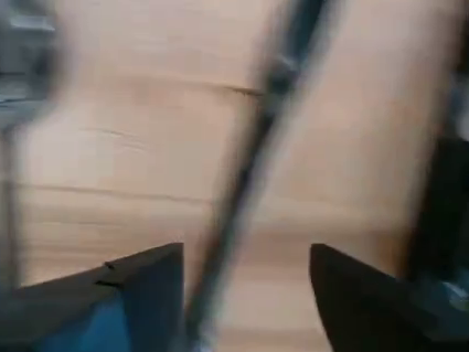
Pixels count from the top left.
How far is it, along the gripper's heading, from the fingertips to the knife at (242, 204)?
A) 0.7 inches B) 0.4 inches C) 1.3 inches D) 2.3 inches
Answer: D)
